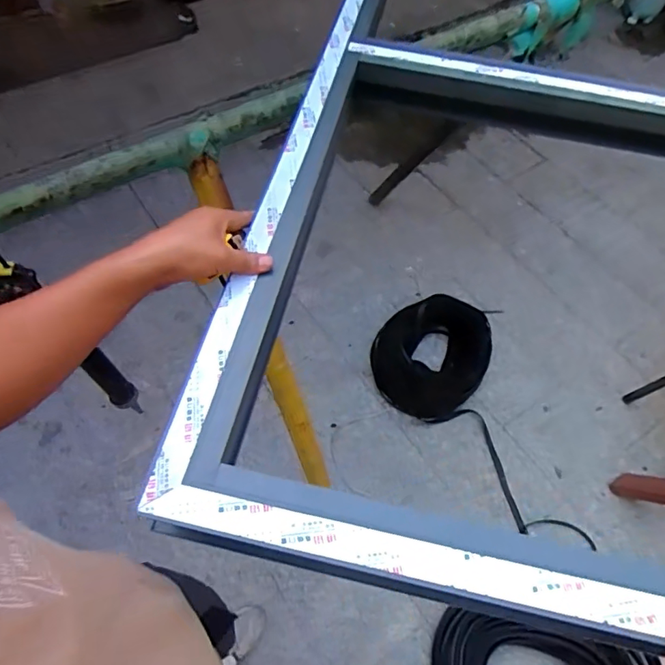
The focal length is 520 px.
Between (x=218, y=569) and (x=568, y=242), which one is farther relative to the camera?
(x=568, y=242)

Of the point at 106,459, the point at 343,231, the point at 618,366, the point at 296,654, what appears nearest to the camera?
the point at 296,654

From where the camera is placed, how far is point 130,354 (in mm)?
1837

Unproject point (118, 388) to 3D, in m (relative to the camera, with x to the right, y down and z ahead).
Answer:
(-0.498, 0.129, 1.203)

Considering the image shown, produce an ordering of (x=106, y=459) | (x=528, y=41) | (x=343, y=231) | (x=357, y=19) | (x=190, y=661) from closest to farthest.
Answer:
1. (x=190, y=661)
2. (x=357, y=19)
3. (x=528, y=41)
4. (x=106, y=459)
5. (x=343, y=231)

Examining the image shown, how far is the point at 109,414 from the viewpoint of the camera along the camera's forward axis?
1.705 metres

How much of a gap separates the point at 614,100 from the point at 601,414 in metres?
1.266

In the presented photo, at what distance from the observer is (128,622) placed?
36.0 cm

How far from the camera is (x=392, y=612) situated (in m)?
1.475

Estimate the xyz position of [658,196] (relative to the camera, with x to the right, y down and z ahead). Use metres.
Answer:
(1.435, -0.597, 2.277)

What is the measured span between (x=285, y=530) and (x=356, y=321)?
1.504 m

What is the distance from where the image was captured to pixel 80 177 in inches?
31.05

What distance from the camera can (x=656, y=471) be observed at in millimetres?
1710

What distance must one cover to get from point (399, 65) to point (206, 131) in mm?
330

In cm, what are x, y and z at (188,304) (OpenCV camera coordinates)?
(-53.4, -10.2, 191.2)

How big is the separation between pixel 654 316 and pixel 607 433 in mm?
631

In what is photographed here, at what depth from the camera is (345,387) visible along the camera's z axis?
1800 mm

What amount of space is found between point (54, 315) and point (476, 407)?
59.68 inches

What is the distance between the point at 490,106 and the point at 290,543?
768mm

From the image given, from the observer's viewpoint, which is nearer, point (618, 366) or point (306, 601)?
point (306, 601)

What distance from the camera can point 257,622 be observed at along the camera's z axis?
56.34 inches

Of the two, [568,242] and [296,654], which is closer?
[296,654]

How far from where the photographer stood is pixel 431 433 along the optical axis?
172.7cm
